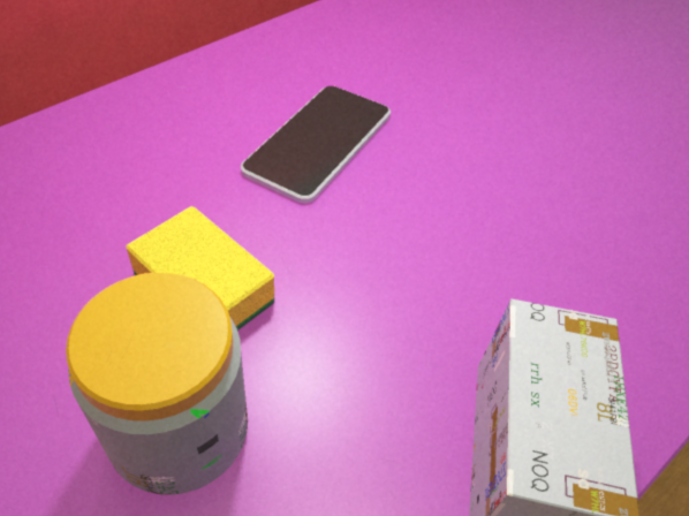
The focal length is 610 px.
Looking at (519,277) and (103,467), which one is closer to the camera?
(103,467)

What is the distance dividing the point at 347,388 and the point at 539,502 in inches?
5.94

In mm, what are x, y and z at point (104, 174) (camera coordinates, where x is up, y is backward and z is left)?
(74, -526, 212)

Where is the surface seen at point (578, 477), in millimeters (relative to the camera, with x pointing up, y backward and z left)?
(-105, -298, -112)

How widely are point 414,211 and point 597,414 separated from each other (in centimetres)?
24.5

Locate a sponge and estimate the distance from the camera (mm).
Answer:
(206, 263), 426 mm

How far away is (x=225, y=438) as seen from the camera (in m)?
0.33

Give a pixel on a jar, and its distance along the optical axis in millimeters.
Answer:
(160,380), 281 millimeters

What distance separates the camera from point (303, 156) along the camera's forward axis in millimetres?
548

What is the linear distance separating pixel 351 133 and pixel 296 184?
8.8 centimetres

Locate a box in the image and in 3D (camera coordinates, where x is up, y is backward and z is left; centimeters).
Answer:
(552, 439), at (-9.0, -31.0, -10.3)

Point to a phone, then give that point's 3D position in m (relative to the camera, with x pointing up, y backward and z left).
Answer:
[316,143], at (0.105, -0.560, 0.026)

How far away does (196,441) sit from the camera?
0.31m

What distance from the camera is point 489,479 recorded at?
33.0 centimetres

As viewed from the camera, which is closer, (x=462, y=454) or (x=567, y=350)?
(x=567, y=350)

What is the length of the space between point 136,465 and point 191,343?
80 mm

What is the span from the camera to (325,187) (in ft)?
1.75

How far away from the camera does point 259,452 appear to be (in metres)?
0.37

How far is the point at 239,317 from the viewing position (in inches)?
16.53

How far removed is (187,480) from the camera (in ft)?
1.10
